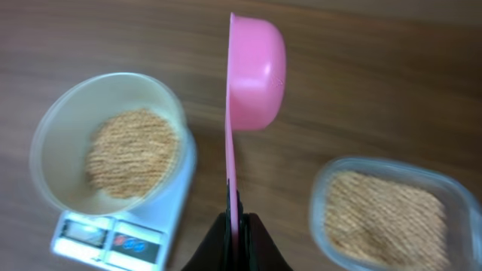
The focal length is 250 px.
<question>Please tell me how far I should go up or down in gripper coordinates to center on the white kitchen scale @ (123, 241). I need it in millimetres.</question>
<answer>For the arm to point straight at the white kitchen scale @ (123, 241), its up/down shift in gripper coordinates is 181 millimetres down.</answer>
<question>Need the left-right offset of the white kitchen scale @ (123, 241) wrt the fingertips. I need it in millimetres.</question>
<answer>For the white kitchen scale @ (123, 241): 148 millimetres left.</answer>
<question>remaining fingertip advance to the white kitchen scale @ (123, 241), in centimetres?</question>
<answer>About 15.3 centimetres.</answer>
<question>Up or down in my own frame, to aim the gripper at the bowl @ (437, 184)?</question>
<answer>In the gripper's frame, pointing straight at the bowl @ (437, 184) requires the gripper to move down.</answer>
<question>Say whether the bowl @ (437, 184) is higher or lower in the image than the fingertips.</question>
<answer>In the image, the bowl @ (437, 184) appears higher than the fingertips.</answer>
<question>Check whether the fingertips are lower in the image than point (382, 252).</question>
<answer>No.</answer>
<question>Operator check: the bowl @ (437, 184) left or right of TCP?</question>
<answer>Looks like right.</answer>
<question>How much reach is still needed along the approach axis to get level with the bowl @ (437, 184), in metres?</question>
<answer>0.148 metres.</answer>
